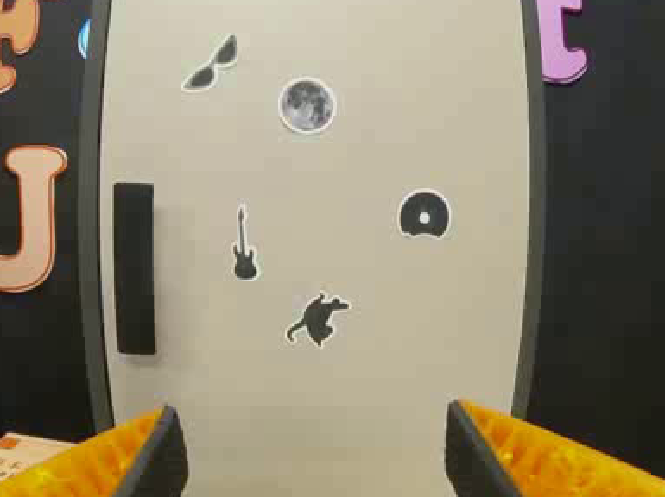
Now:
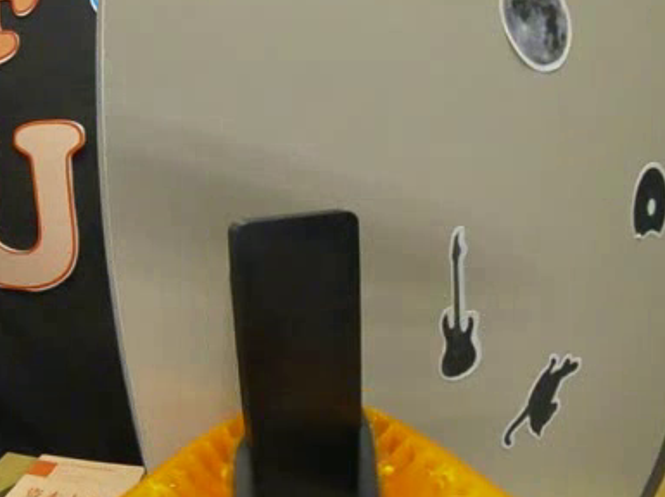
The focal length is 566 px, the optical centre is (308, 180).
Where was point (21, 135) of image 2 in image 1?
[12, 157]
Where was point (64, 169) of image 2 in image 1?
[47, 189]
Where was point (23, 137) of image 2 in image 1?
[14, 158]
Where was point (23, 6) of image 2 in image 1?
[21, 45]
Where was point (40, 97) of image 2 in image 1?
[31, 125]
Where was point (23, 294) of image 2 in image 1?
[1, 294]
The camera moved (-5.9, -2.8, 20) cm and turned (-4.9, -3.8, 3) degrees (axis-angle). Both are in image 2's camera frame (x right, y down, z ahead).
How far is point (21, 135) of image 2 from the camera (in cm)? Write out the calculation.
Match in image 1: (12, 157)
Lens distortion: too large to triangulate
Depth by eye ~ 78.8 cm
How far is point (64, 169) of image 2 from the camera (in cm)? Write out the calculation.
Match in image 1: (47, 189)
Lens distortion: too large to triangulate
Depth by eye ~ 78.7 cm
